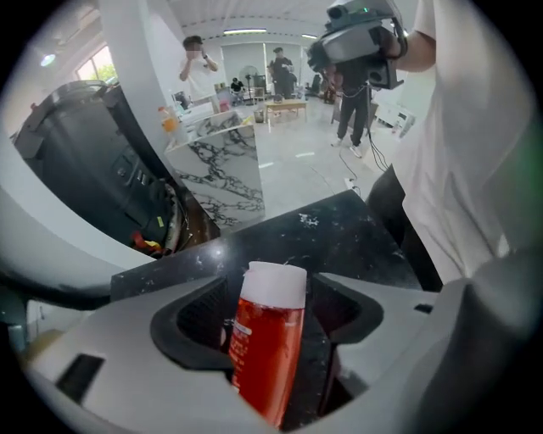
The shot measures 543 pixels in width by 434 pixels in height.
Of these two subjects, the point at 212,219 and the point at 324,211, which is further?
the point at 212,219

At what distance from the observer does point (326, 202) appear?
0.198 meters

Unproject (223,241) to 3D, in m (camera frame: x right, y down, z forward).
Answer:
(-0.068, 0.039, 0.177)

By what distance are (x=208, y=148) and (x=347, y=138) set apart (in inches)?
111.64

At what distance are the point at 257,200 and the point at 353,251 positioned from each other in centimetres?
91.8

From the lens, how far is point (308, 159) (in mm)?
1824

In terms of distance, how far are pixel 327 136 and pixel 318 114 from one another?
5.195ft

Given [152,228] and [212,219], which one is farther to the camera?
[212,219]

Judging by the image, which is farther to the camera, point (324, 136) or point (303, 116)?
point (303, 116)

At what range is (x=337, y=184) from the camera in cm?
152.1

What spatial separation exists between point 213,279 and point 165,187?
1.196 m

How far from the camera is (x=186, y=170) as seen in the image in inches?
23.51

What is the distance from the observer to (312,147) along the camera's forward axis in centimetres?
201.8

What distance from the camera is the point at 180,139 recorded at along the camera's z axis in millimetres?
538

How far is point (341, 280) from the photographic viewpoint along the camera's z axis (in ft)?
0.206

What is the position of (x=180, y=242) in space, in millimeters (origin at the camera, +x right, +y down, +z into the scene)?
(-624, 197, 765)

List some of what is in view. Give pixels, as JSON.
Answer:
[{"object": "bottle", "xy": [266, 347]}]

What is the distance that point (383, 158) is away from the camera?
1791mm
